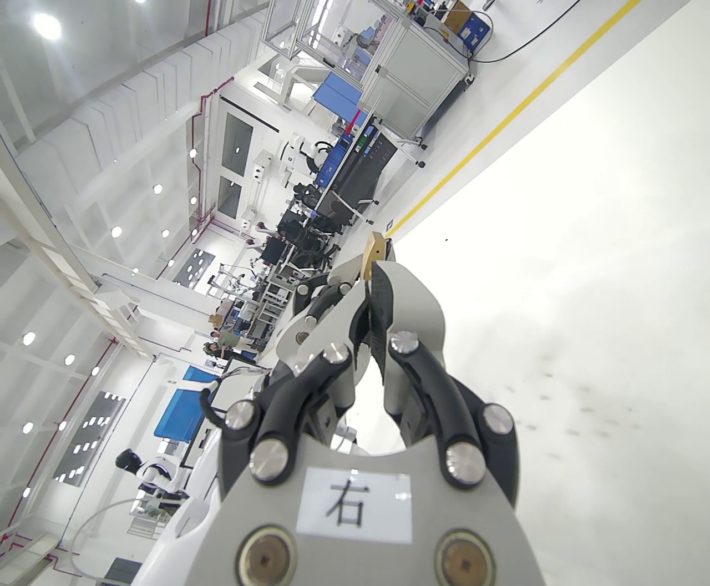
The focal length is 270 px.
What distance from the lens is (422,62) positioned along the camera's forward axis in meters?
2.731

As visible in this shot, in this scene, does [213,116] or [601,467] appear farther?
[213,116]

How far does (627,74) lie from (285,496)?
510 millimetres

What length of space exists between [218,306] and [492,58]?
7053 mm

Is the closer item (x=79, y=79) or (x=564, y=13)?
(x=564, y=13)

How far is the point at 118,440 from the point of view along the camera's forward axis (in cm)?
546.1

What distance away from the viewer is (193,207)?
698.9 cm

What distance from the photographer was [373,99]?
3.022 metres

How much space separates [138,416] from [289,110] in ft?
25.768

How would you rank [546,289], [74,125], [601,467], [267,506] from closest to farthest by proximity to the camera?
[267,506], [601,467], [546,289], [74,125]

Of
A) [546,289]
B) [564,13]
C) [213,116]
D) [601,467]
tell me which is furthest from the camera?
[213,116]

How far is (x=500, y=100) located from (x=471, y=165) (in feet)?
2.017

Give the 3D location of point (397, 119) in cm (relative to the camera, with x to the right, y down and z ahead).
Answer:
(46.7, -183.0, 317.9)

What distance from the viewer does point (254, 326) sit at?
6.279 meters

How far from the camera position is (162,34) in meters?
3.857

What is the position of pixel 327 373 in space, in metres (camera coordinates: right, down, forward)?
(-0.011, 0.035, 0.092)

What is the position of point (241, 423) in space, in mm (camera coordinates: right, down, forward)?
(-36, 46, 78)

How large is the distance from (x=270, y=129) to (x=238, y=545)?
7.196m

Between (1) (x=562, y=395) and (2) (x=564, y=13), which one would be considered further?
(2) (x=564, y=13)

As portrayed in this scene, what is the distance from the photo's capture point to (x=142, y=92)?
3.683m

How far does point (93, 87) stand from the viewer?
3259mm

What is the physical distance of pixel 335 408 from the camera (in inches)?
3.85

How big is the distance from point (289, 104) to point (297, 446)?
721.2cm
